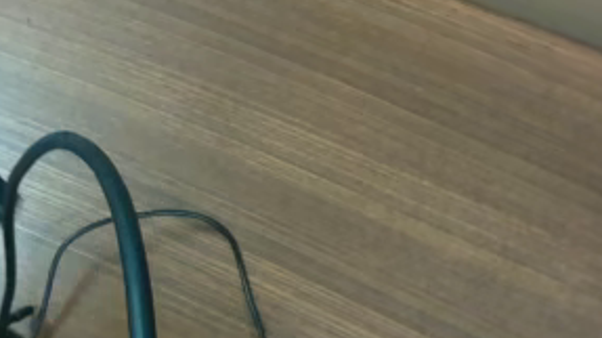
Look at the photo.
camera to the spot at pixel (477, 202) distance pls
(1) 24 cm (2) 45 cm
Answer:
(2) 45 cm
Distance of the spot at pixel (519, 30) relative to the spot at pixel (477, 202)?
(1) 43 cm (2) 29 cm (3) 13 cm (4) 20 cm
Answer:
(3) 13 cm
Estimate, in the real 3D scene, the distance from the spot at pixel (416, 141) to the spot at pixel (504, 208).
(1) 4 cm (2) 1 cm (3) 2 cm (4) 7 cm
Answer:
(4) 7 cm
